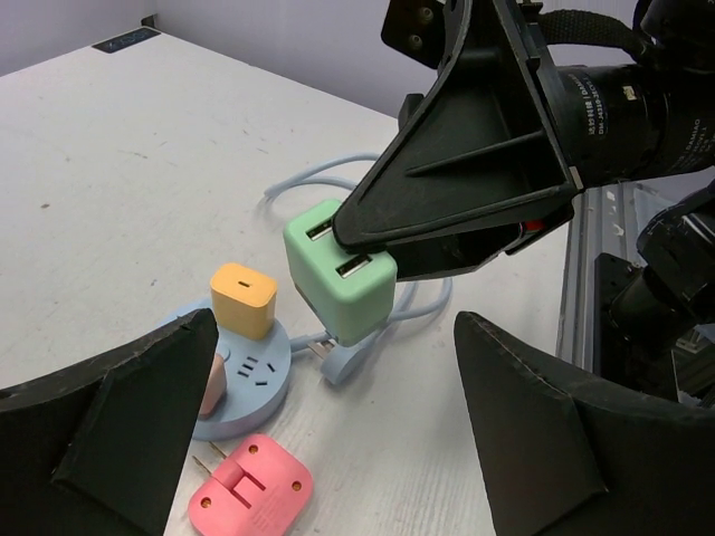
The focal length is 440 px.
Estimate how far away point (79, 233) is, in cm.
38.8
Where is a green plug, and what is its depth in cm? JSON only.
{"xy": [349, 289], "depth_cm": 14.2}
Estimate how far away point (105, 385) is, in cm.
8.6
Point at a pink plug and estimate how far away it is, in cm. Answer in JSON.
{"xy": [254, 496], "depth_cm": 25.9}
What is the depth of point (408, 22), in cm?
23.7
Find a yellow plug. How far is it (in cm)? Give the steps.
Location: (241, 290)
Opposite edges: (211, 288), (274, 313)
Size in pixels = √((274 − 211)² + (313 − 288)²) = 68 px
True size ≈ 4.6 cm
Depth = focal length × true size ÷ size in pixels = 440 × 4.6 ÷ 68 = 29.8 cm
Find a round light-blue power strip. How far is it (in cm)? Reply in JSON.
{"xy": [257, 365], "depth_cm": 30.3}
